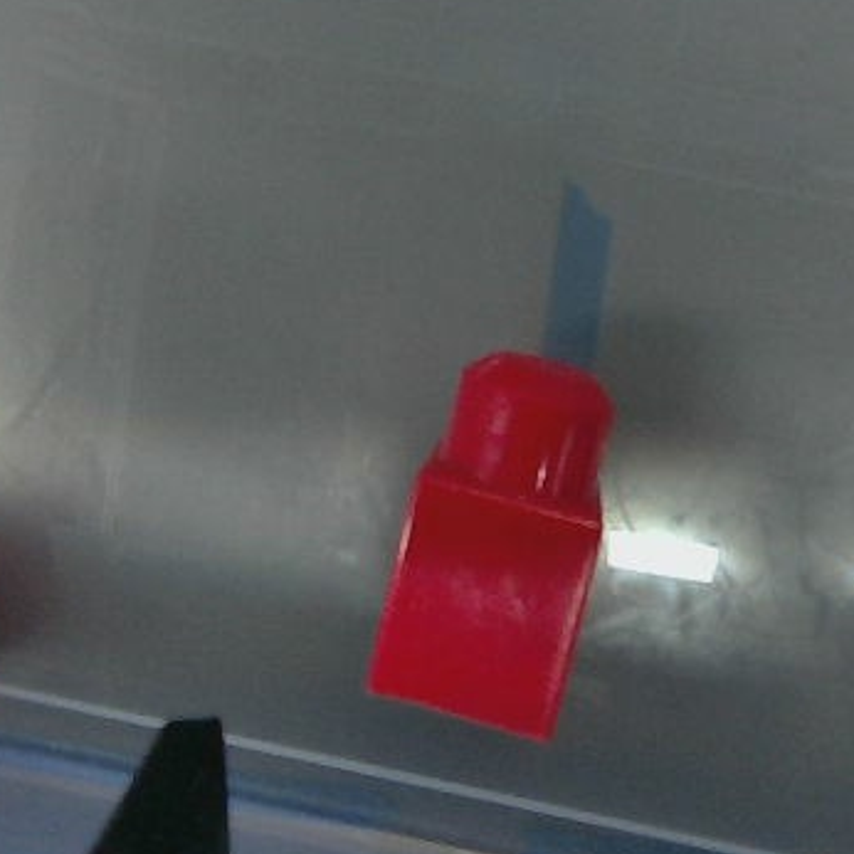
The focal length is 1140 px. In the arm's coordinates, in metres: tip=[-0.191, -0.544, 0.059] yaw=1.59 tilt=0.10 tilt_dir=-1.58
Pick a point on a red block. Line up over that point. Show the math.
Red block: pixel (482, 620)
Where the gripper would land: (576, 667)
Offset right in the picture: about -0.016 m
Offset up in the picture: about 0.007 m
Picture right, in the arm's axes = (cos(yaw), sin(yaw)) = (cos(1.59), sin(1.59)) = (-0.019, 1.000)
Picture up, in the arm's axes = (-sin(yaw), cos(yaw)) = (-1.000, -0.019)
Move = offset right * picture right + offset up * picture up = -0.016 * (-0.019, 1.000) + 0.007 * (-1.000, -0.019) = (-0.007, -0.016) m
New position = tip + move = (-0.191, -0.544) + (-0.007, -0.016) = (-0.198, -0.560) m
Length of the move = sqrt((-0.007)^2 + (-0.016)^2) = 0.017 m
Lined up to begin with (within 0.02 m)? 0.017 < 0.02, so yes
